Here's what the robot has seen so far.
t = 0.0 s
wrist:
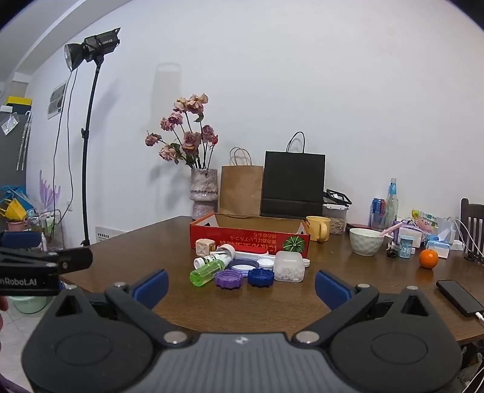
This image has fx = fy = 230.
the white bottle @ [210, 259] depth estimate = 48.6 cm.
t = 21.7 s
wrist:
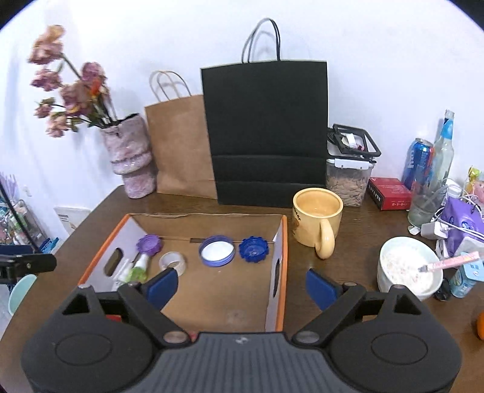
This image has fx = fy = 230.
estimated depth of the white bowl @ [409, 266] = 28.1 cm.
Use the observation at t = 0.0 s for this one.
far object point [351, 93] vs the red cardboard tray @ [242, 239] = Point [351, 93].
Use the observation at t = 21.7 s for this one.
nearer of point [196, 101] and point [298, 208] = Point [298, 208].
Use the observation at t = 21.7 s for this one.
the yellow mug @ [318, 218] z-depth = 36.2 cm.
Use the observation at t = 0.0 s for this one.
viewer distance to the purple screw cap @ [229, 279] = 40.7 cm.
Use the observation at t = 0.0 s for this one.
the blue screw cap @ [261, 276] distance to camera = 42.4 cm.
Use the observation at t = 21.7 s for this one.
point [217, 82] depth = 38.7 cm.
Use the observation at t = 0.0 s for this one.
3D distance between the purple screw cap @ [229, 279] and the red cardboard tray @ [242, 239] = 19.2 cm.
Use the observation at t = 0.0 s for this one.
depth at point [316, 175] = 85.4 cm.
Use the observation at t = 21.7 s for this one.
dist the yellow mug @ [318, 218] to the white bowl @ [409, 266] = 17.8 cm.
